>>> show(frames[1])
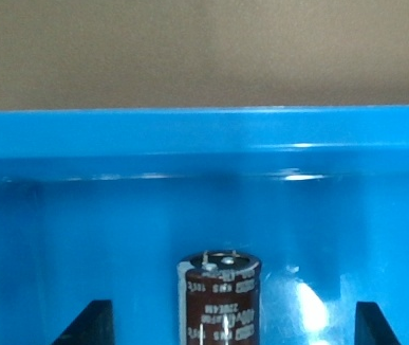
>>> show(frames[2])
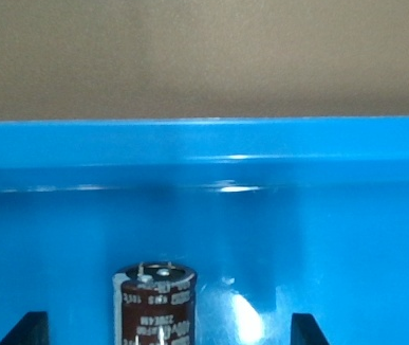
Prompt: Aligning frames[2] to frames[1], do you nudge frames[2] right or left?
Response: right

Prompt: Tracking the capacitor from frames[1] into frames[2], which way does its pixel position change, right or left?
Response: left

